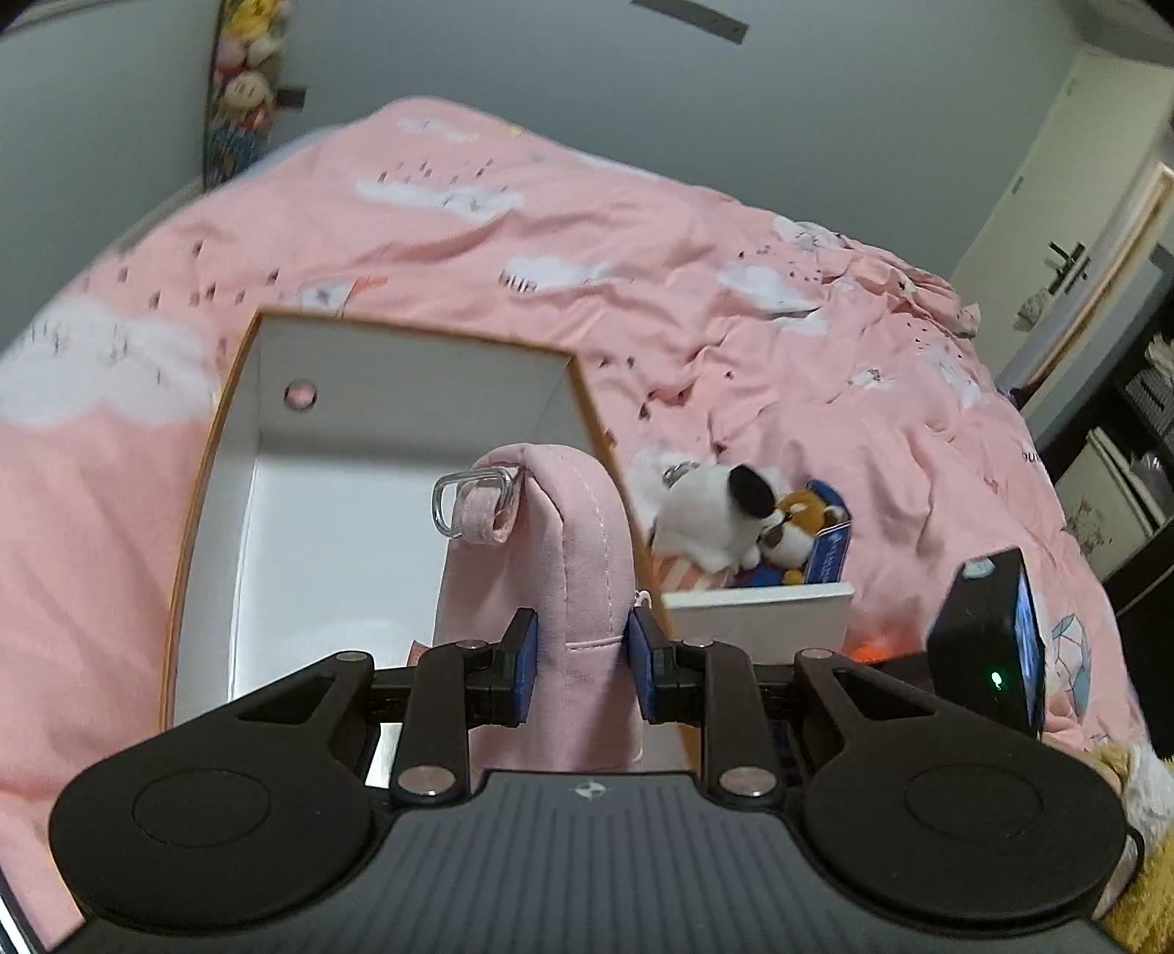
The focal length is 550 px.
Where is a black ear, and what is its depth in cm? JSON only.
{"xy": [752, 492], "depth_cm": 35.8}
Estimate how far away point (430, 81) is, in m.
1.464
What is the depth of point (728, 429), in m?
0.508
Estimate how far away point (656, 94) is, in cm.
156.4
